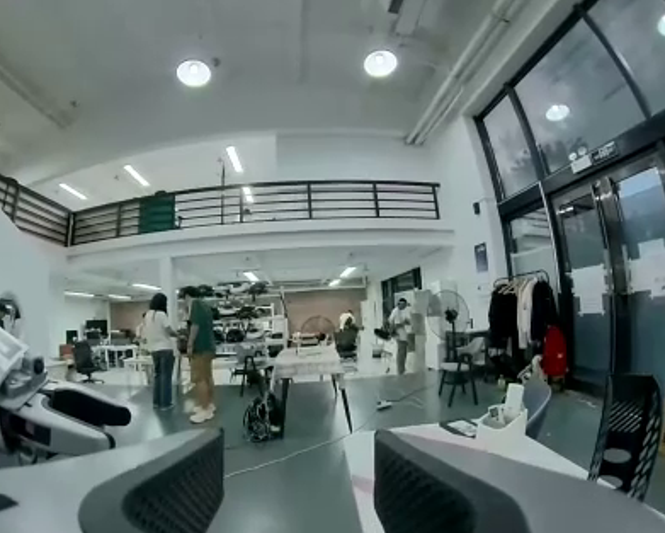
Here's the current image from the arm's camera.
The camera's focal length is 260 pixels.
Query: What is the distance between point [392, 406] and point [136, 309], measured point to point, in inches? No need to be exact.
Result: roughly 303 inches
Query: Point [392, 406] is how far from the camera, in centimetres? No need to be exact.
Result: Close to 281 centimetres.
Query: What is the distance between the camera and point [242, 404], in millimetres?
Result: Close to 3114 millimetres.
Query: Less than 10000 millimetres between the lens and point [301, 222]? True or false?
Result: true
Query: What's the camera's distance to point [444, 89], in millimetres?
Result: Close to 3911 millimetres.
